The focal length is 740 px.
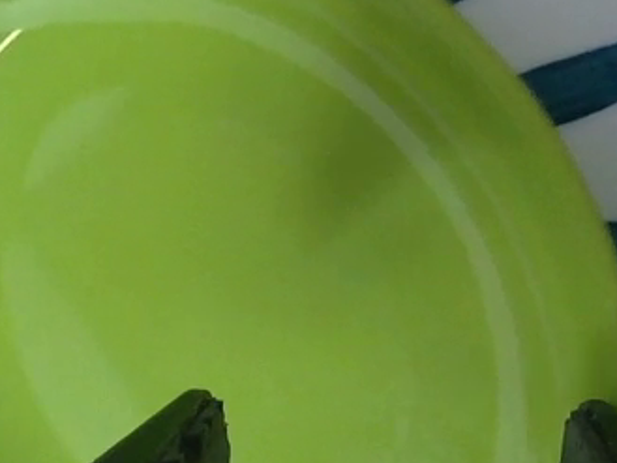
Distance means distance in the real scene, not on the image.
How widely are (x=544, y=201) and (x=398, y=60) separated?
2.8cm

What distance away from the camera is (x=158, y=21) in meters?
0.120

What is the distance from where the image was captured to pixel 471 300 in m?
0.110

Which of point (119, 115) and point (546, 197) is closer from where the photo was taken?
point (546, 197)

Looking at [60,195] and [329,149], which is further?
[60,195]

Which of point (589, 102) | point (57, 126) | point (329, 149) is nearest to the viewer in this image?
point (589, 102)

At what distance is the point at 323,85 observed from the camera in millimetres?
111

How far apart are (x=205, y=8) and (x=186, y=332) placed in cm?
5.9

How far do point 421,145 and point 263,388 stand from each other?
5.6cm

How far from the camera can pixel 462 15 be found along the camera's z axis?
0.098 m

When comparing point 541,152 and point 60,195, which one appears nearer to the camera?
point 541,152

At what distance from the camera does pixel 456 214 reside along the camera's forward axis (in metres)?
0.107

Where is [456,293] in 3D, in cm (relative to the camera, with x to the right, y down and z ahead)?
(2.3, 0.9, 11.1)

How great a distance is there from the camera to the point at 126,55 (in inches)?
4.93

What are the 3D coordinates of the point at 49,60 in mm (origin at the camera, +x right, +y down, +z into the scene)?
(-45, -30, 132)

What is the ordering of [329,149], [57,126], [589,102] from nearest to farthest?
[589,102] < [329,149] < [57,126]

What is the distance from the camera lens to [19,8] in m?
0.129

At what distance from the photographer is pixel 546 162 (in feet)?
0.315

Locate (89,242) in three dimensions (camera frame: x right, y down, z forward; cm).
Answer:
(-4.1, 0.2, 14.4)

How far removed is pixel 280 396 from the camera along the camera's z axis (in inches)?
5.28

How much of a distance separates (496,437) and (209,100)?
0.232 feet

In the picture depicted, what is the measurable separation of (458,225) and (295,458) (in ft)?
0.184
